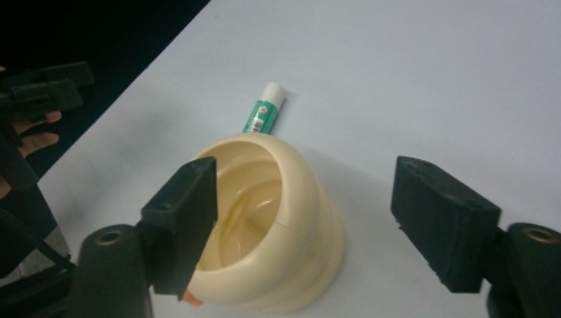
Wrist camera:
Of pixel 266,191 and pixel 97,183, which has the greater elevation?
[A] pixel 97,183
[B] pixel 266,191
[B] pixel 266,191
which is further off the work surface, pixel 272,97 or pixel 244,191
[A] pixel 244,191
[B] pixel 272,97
[A] pixel 244,191
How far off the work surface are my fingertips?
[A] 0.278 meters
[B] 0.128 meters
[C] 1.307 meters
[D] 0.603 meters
[B] 0.128 meters
